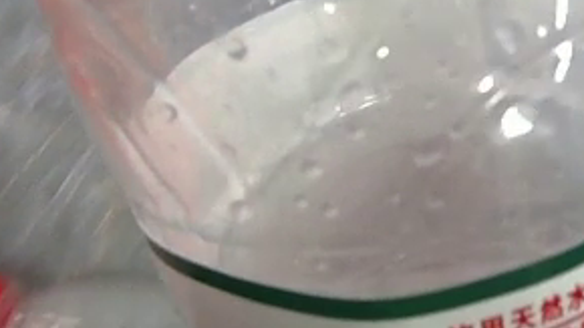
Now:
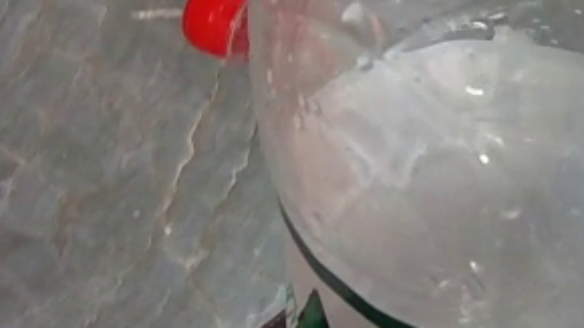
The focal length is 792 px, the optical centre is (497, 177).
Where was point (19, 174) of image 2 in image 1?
out of view
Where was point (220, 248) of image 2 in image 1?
out of view
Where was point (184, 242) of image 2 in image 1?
out of view
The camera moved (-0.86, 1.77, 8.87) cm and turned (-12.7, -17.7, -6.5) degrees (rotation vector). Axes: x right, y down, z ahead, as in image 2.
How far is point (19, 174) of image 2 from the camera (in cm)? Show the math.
Same point in image 1: out of view, so can't triangulate
Depth by eye ≈ 31.7 cm
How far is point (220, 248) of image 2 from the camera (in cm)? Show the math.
Same point in image 1: out of view, so can't triangulate
Depth by eye ≈ 31.7 cm
